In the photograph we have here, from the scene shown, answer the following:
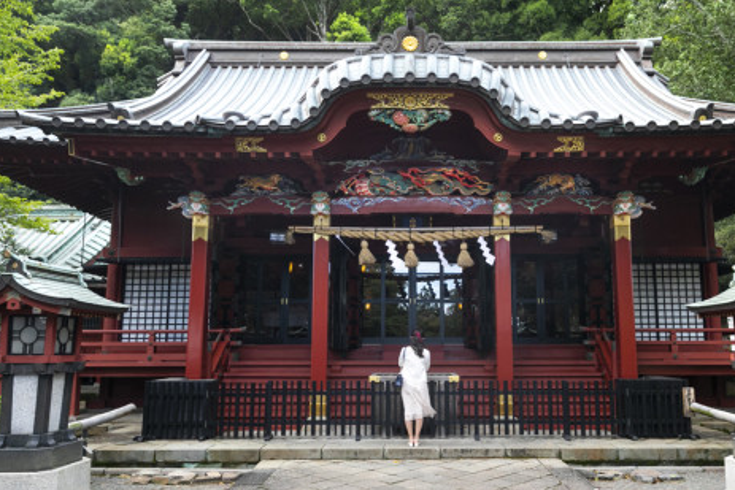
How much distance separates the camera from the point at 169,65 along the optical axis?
32014 millimetres

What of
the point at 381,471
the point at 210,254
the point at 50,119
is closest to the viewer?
the point at 381,471

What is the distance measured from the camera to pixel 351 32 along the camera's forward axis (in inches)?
1137

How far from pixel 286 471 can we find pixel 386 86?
563 cm

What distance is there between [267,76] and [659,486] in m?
11.3

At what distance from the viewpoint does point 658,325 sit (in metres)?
11.3

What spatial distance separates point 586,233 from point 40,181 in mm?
10769

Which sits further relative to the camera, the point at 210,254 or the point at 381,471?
the point at 210,254

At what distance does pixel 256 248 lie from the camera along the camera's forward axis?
41.6ft

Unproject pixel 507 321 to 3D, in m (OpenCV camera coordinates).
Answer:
(2.35, 1.28, 9.62)

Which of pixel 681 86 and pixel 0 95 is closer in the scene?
pixel 0 95

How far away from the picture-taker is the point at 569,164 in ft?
32.0

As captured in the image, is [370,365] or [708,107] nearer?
[708,107]

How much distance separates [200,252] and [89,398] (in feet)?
18.3

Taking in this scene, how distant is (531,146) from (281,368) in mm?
6105

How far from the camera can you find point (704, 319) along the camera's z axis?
36.9 feet

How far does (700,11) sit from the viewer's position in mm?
16162

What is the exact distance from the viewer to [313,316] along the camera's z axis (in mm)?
9963

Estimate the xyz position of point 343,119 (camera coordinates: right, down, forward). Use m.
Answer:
(-0.37, -2.00, 9.19)

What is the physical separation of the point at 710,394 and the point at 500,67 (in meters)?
8.33

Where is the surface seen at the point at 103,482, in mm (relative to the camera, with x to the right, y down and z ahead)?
(-3110, 2819, 7234)

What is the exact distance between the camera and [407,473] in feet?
23.1

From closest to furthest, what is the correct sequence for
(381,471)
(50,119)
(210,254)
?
1. (381,471)
2. (50,119)
3. (210,254)
